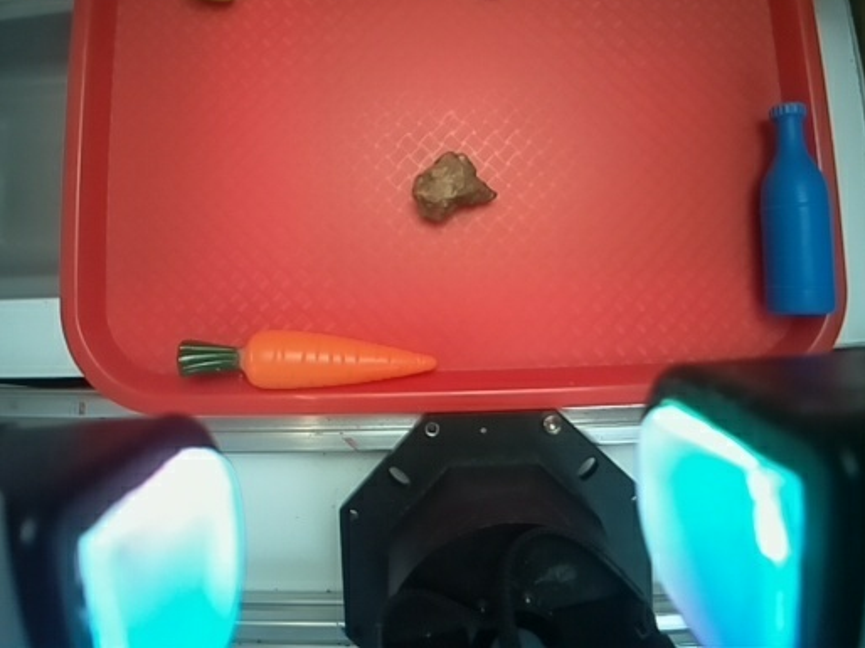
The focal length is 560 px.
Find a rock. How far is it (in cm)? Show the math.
Position in the image: (450, 182)
Edge pixels: (412, 200), (476, 174)
Size in pixels = sqrt((476 - 412)**2 + (200 - 174)**2) = 69 px
Real size ~ 3.7 cm
Depth = focal length * real size / size in pixels = 560 * 3.7 / 69 = 30.0 cm
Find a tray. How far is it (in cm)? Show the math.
Position in the image: (642, 44)
Edge pixels: (68, 149), (828, 120)
Size in pixels = sqrt((828 - 68)**2 + (149 - 120)**2) = 761 px
Real size ~ 42.4 cm
Depth = focal length * real size / size in pixels = 560 * 42.4 / 761 = 31.2 cm
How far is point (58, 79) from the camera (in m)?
0.32
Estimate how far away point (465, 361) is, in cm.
29.9
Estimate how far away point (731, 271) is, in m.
0.30
